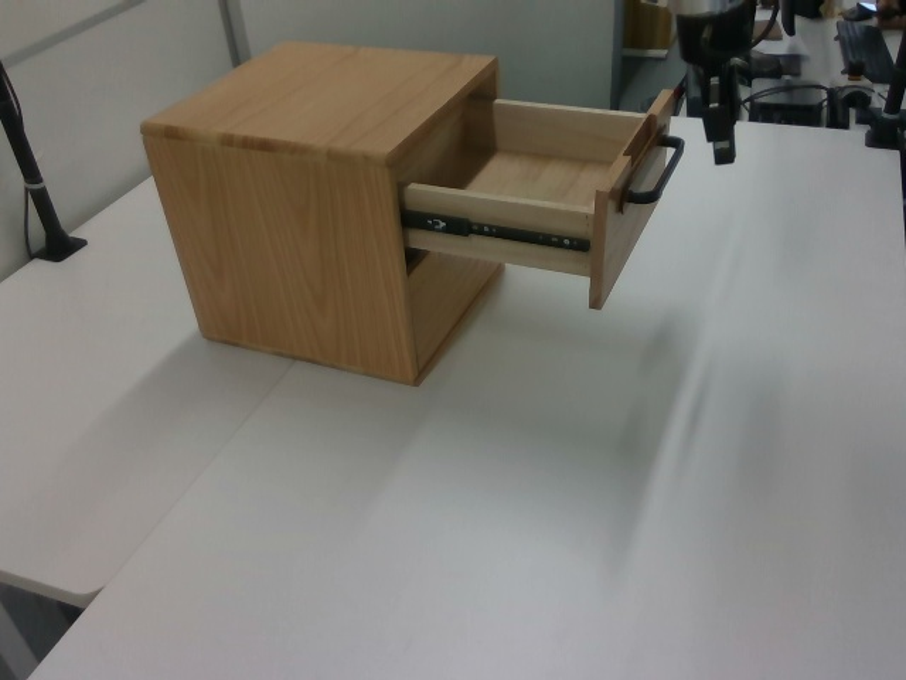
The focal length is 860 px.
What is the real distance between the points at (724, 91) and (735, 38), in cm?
5.4
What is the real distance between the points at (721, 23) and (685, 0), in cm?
4.3
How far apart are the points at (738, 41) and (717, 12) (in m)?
0.039
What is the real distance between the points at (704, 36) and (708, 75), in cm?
4.2
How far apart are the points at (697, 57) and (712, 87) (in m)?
0.035
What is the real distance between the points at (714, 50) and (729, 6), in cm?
4.4
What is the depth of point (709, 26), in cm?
91.1
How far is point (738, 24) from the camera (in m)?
0.890
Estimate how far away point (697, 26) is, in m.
0.893
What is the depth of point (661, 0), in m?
0.924
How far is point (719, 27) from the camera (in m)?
0.886
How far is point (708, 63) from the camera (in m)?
0.910
